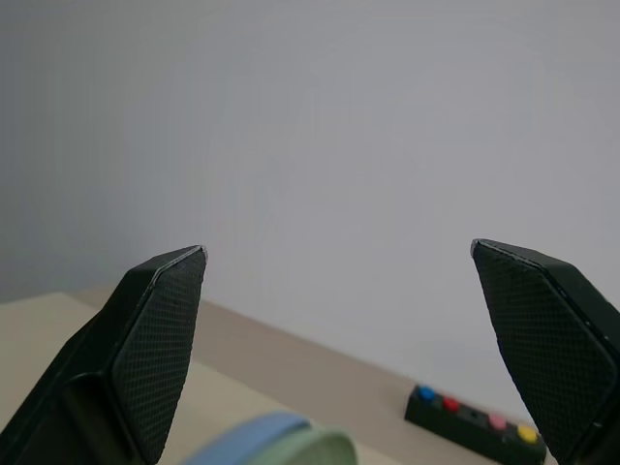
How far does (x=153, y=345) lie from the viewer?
0.07 meters

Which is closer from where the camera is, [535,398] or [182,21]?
[535,398]

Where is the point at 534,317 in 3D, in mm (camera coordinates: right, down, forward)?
(45, 17, 74)

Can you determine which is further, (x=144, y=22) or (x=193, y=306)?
(x=144, y=22)

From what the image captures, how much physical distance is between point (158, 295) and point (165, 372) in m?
0.01

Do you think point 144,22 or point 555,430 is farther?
point 144,22

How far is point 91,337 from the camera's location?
60 mm

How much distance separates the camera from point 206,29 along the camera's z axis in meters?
0.76

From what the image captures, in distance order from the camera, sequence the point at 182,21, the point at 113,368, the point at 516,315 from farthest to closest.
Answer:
the point at 182,21 > the point at 516,315 > the point at 113,368

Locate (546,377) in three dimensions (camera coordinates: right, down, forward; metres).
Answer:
(0.045, 0.027, 0.071)

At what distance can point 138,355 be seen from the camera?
6.3 cm

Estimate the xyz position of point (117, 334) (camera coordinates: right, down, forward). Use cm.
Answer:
(-3.0, 1.6, 6.1)

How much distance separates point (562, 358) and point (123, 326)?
0.07m

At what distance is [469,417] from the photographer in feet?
1.59

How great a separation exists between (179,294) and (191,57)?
810mm

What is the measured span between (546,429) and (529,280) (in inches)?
1.11

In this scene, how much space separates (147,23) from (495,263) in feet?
3.04

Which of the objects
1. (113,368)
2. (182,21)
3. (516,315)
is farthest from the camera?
(182,21)

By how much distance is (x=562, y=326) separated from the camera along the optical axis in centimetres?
6.7

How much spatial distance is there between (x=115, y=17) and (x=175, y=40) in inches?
6.96

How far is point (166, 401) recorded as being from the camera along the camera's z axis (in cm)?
7.4

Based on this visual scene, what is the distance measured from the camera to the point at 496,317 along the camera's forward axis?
0.09 meters

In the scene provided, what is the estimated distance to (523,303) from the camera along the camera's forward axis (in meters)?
0.08
